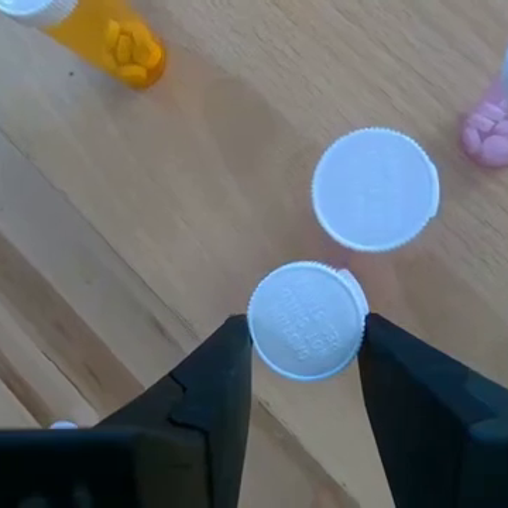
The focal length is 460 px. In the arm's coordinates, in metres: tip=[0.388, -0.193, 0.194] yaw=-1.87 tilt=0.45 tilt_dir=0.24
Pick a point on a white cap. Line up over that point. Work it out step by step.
White cap: at (306, 312)
Going straight down, the gripper lands at: (311, 332)
Offset right in the picture ≈ 0.001 m
Offset up in the picture ≈ 0.006 m
Picture right, in the arm's axes = (cos(yaw), sin(yaw)) = (cos(-1.87), sin(-1.87)) = (-0.295, -0.956)
Picture up, in the arm's axes = (-sin(yaw), cos(yaw)) = (0.956, -0.295)
Move = offset right * picture right + offset up * picture up = 0.001 * (-0.295, -0.956) + 0.006 * (0.956, -0.295) = (0.005, -0.003) m
Target = tip + move = (0.388, -0.193) + (0.005, -0.003) = (0.393, -0.196) m
Length of the move = sqrt(0.005^2 + (-0.003)^2) = 0.006 m
Lined up already (within 0.02 m)? 0.006 < 0.02, so yes
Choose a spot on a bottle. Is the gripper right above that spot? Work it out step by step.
Bottle: at (96, 27)
Going straight down, the gripper lands at: (311, 332)
Offset right in the picture ≈ -0.063 m
Offset up in the picture ≈ 0.084 m
Picture right, in the arm's axes = (cos(yaw), sin(yaw)) = (cos(-1.87), sin(-1.87)) = (-0.295, -0.956)
Picture up, in the arm's axes = (-sin(yaw), cos(yaw)) = (0.956, -0.295)
Move = offset right * picture right + offset up * picture up = -0.063 * (-0.295, -0.956) + 0.084 * (0.956, -0.295) = (0.099, 0.035) m
Target = tip + move = (0.388, -0.193) + (0.099, 0.035) = (0.487, -0.158) m
Length of the move = sqrt(0.099^2 + 0.035^2) = 0.105 m
Lined up (within 0.02 m)? 0.105 >= 0.02, so no
